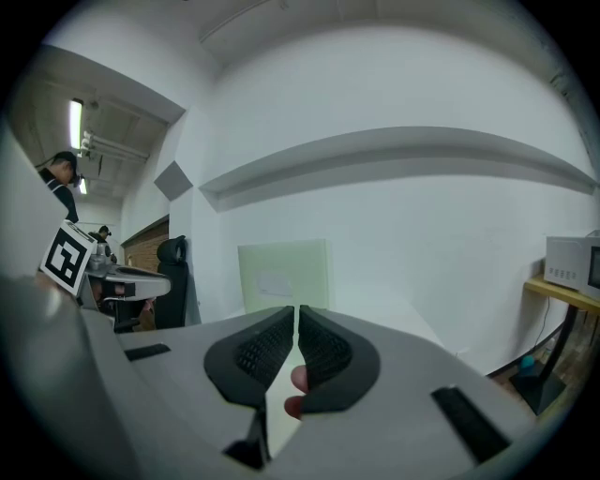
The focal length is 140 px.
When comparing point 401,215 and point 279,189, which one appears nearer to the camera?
point 401,215

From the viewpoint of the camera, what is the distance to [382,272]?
556mm

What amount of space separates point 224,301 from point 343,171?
109.2 cm

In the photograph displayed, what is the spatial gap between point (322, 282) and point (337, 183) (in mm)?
519

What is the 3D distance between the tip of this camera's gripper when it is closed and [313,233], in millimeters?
571

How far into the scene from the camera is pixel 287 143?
0.543m

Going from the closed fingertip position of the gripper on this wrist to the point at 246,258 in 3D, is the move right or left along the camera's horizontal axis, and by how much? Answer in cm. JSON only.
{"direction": "left", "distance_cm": 13.0}

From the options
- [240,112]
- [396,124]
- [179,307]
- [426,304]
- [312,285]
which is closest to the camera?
[312,285]

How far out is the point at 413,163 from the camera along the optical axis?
50.6 cm

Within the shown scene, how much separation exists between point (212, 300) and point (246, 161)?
34.06 inches

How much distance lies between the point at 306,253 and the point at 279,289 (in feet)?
0.336

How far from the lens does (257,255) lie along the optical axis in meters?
0.325

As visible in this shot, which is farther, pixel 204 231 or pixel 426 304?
pixel 204 231

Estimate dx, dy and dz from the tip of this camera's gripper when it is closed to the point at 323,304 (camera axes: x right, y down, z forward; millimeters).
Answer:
(53, 78, 156)

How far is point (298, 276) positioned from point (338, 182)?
1.701 ft

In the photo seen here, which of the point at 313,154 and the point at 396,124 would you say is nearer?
the point at 396,124

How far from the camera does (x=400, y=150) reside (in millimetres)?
524

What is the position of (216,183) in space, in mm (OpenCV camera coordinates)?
(-519, -334, 762)

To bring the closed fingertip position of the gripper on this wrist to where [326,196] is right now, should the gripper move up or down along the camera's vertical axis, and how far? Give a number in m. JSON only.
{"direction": "up", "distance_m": 0.249}

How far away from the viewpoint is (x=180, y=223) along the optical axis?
0.789 m

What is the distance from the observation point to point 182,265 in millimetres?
598

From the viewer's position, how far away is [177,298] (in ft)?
1.830

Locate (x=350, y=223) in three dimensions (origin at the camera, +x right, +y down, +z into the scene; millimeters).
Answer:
(221, -63, 610)

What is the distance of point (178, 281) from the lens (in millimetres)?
578

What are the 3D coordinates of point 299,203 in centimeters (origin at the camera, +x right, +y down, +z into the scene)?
(-0.6, -16.9, 69.6)

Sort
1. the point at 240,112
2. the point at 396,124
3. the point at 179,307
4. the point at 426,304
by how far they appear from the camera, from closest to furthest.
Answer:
the point at 396,124 → the point at 426,304 → the point at 179,307 → the point at 240,112

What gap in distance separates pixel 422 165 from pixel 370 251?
47.9 cm
